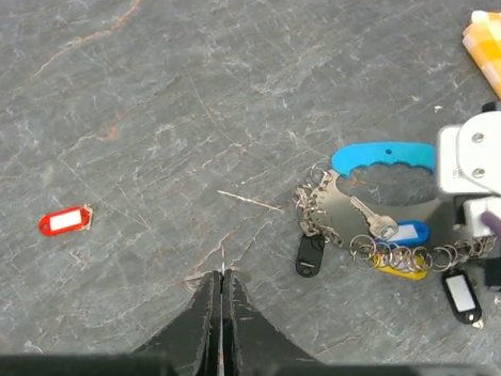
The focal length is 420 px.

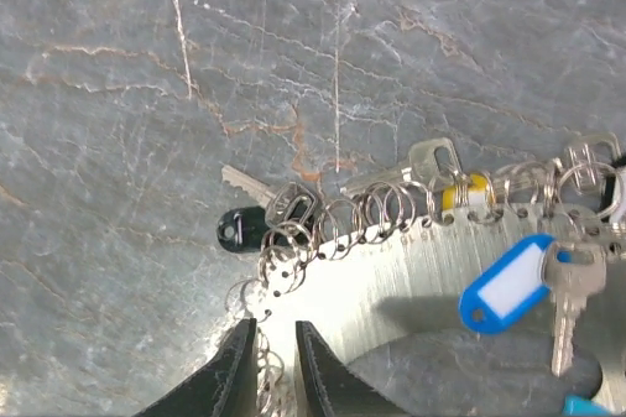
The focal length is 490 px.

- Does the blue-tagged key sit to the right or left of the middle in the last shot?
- right
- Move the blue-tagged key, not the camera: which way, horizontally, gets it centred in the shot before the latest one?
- left
